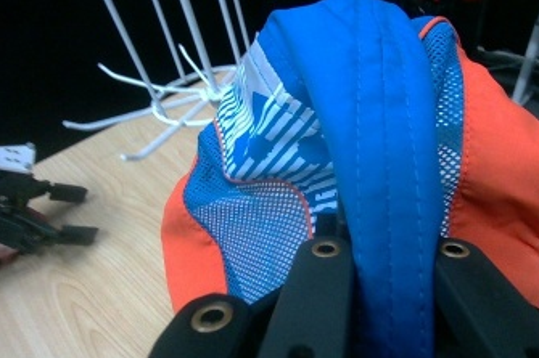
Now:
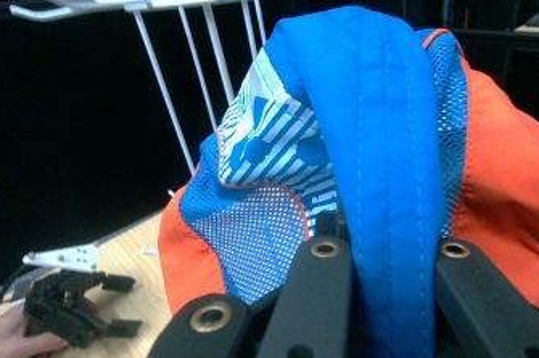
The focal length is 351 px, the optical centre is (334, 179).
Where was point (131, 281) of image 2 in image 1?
[82, 191]
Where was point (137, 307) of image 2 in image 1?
[92, 216]
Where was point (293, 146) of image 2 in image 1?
moved
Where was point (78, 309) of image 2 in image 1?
[19, 215]
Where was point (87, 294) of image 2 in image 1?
[32, 204]
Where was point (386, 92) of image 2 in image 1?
moved
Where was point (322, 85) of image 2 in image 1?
moved
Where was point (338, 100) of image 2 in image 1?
moved
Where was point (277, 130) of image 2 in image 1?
moved
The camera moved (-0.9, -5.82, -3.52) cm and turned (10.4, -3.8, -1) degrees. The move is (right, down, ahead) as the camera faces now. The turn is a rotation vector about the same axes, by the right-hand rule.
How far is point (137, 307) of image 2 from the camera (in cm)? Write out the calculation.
Same point in image 1: (92, 216)
Lens distortion: small
Corrected for the turn = (92, 216) rotated by (-10.4, 3.8, 1) degrees = (116, 275)
Parallax in y = 275 − 307 = -32 px
Pixels from centre = 275 − 179 = 96 px
Depth = (focal length × move down − pixels from centre × move ahead) ÷ parallax = (351 × (-5.82) − 96 × (-3.52)) ÷ (-32) = (-2042.82 − (-337.92)) ÷ (-32) = -1704.9 ÷ (-32) = 53.3 cm
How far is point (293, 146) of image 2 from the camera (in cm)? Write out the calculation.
Same point in image 1: it moved, so can't triangulate
Depth by eye ≈ 12.9 cm
